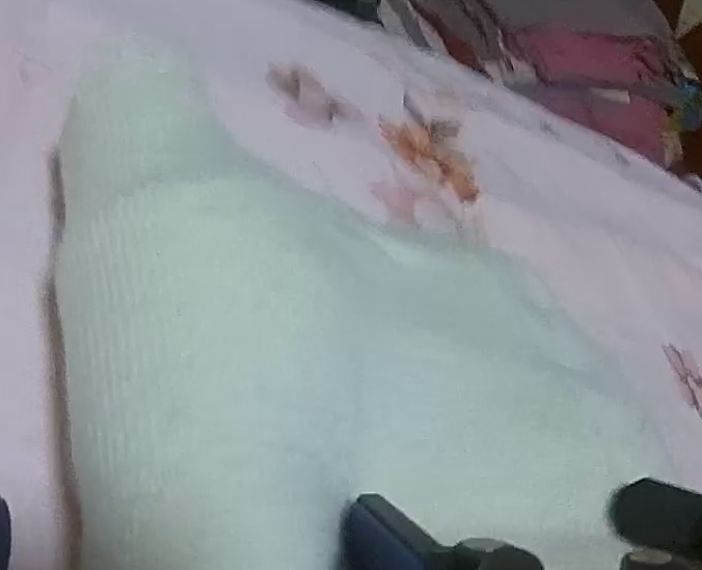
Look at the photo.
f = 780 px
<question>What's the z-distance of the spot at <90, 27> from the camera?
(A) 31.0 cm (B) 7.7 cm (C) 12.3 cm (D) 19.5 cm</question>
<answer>(A) 31.0 cm</answer>
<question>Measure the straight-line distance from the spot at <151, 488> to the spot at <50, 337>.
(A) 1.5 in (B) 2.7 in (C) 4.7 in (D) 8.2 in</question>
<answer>(B) 2.7 in</answer>
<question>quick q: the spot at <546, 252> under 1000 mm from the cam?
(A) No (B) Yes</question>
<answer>(B) Yes</answer>
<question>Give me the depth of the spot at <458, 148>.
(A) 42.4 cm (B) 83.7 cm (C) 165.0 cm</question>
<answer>(A) 42.4 cm</answer>
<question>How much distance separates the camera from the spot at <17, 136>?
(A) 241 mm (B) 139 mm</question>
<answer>(A) 241 mm</answer>
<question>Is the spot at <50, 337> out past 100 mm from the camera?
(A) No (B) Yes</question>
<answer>(B) Yes</answer>
